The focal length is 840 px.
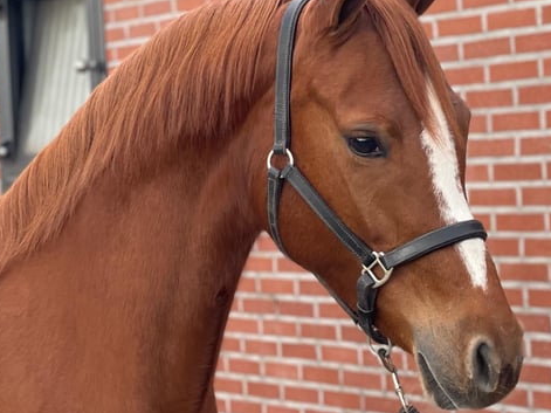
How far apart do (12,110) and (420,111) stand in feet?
11.3

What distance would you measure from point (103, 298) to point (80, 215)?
185 mm

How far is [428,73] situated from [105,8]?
281 cm

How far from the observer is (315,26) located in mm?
1690

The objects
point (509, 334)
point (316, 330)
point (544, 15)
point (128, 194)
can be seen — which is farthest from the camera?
point (316, 330)

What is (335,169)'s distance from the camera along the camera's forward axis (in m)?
1.65

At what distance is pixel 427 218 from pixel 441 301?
159mm

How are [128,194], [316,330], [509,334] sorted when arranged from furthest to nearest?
[316,330] > [128,194] > [509,334]

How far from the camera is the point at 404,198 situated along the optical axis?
5.20 ft

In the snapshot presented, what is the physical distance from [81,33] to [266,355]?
196cm

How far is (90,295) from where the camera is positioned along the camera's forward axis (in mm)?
1794

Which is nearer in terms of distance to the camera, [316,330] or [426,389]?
[426,389]

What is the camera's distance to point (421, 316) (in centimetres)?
160

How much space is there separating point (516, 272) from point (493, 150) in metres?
0.43

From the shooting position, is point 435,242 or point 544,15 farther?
point 544,15

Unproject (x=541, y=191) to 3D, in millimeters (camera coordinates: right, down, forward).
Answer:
(896, -51, 2798)

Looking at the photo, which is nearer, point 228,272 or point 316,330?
point 228,272

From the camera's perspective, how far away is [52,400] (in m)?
1.74

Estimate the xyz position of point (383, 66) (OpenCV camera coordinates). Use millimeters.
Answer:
(212, -276, 1652)

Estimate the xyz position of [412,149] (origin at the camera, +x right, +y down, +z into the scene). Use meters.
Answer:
(0.26, -0.11, 1.59)

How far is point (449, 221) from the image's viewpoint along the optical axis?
61.5 inches

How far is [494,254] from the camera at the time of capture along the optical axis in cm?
292

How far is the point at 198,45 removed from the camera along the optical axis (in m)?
1.81
